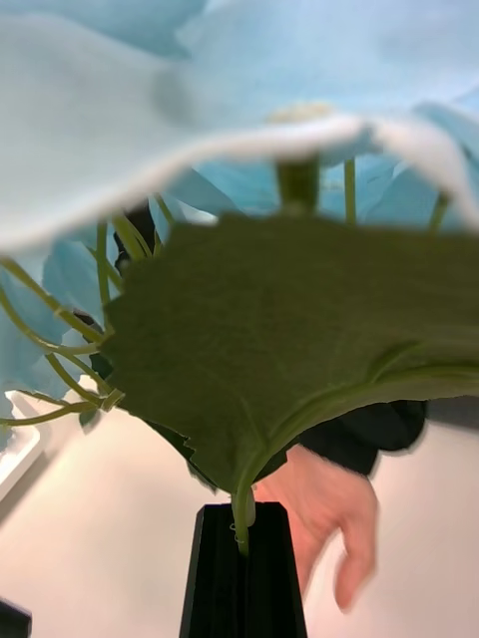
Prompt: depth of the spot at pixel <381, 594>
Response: 389 mm

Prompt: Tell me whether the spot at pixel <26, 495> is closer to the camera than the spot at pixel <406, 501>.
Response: No

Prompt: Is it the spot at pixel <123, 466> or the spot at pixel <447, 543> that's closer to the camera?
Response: The spot at pixel <447, 543>

